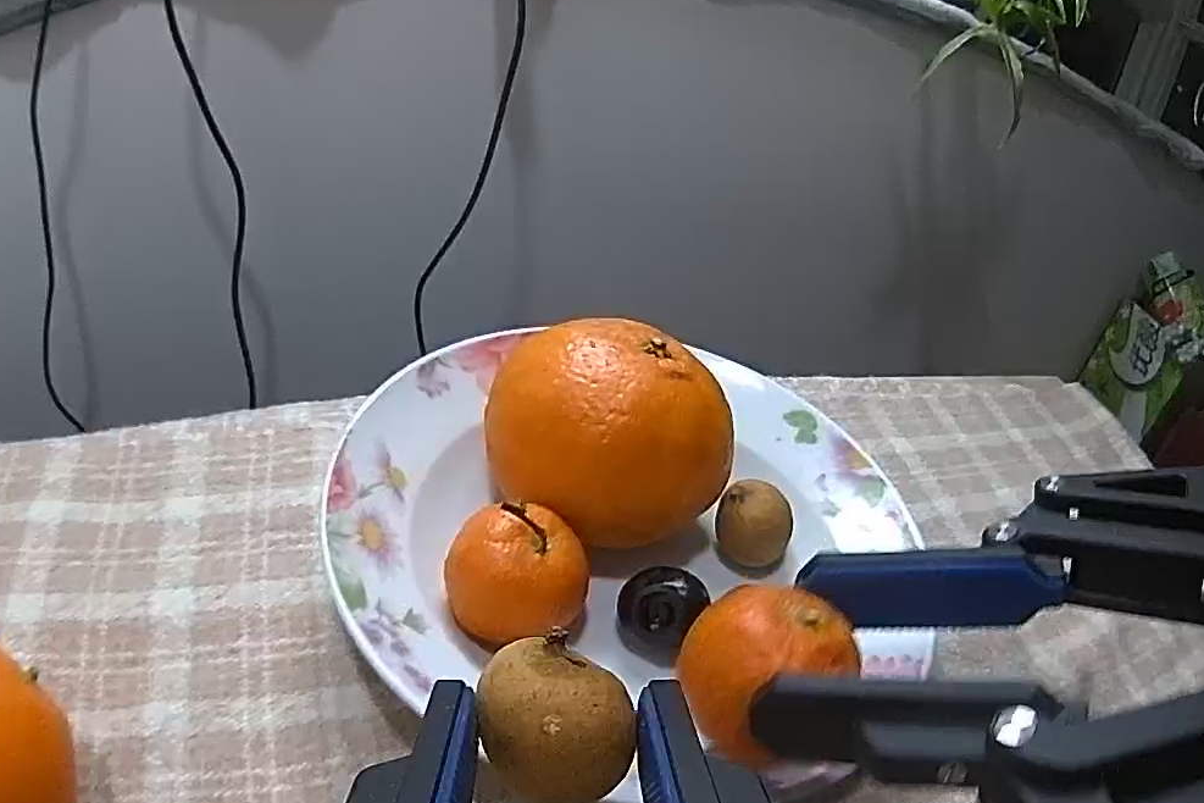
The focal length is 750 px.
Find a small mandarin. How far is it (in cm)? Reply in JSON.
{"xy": [515, 572], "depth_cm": 18.0}
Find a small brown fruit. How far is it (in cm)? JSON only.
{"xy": [558, 721], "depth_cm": 11.2}
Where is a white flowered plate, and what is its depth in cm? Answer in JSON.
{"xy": [378, 505], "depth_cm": 19.9}
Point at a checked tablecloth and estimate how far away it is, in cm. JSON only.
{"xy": [146, 579], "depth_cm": 19.6}
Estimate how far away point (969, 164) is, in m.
0.47
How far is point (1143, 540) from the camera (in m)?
0.12
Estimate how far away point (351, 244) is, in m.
0.40
